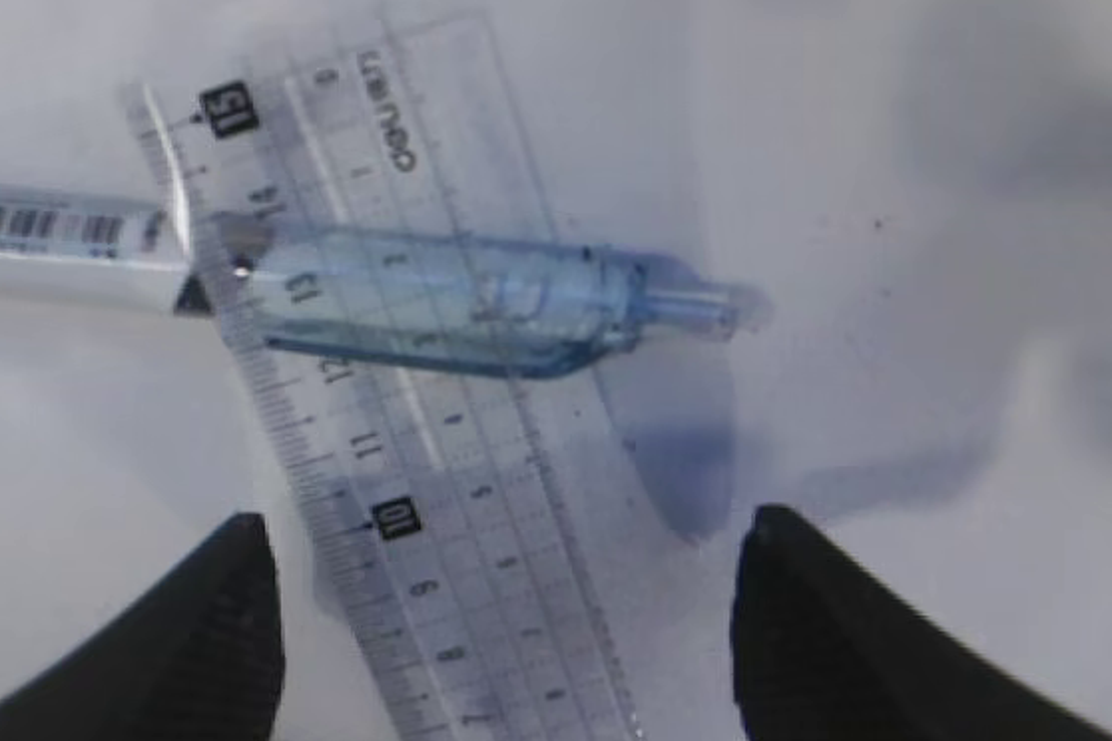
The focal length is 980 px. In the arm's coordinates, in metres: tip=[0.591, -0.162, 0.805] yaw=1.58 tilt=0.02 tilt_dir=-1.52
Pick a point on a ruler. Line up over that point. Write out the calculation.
Ruler: at (421, 475)
Spot straight below the gripper: (502, 532)
Offset right in the picture ~ -0.010 m
Offset up in the picture ~ 0.007 m
Picture right, in the arm's axes = (cos(yaw), sin(yaw)) = (cos(1.58), sin(1.58)) = (-0.009, 1.000)
Picture up, in the arm's axes = (-sin(yaw), cos(yaw)) = (-1.000, -0.009)
Move = offset right * picture right + offset up * picture up = -0.010 * (-0.009, 1.000) + 0.007 * (-1.000, -0.009) = (-0.007, -0.010) m
Goal = tip + move = (0.591, -0.162) + (-0.007, -0.010) = (0.584, -0.172) m
Length of the move = sqrt((-0.007)**2 + (-0.010)**2) = 0.012 m
Lined up before moving (within 0.02 m)? 0.012 < 0.02, so yes
